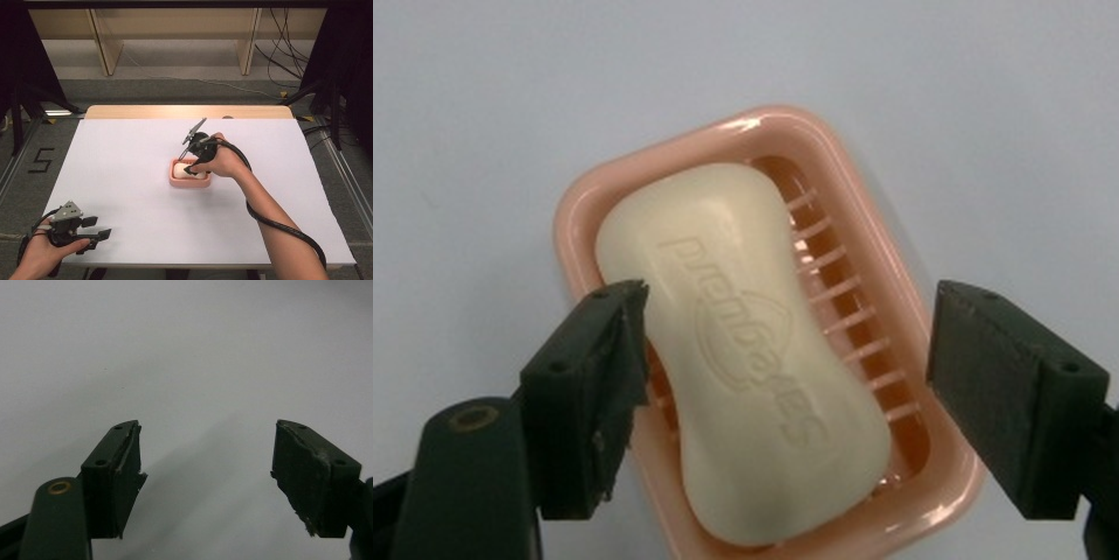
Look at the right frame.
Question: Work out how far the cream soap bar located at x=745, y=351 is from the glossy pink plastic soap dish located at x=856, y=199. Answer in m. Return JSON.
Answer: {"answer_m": 0.056}

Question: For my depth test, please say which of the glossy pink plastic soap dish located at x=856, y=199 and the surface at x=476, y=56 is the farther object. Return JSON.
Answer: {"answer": "surface at x=476, y=56"}

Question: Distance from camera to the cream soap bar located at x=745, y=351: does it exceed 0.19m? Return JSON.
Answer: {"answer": false}

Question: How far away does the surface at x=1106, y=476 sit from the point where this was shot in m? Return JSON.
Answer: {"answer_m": 0.064}

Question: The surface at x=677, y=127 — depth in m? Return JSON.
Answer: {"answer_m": 0.177}

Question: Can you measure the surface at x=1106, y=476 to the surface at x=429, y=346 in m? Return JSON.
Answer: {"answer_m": 0.172}

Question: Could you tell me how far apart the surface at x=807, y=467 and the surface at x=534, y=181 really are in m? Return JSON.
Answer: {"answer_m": 0.126}

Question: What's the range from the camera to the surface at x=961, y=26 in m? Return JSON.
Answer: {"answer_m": 0.194}

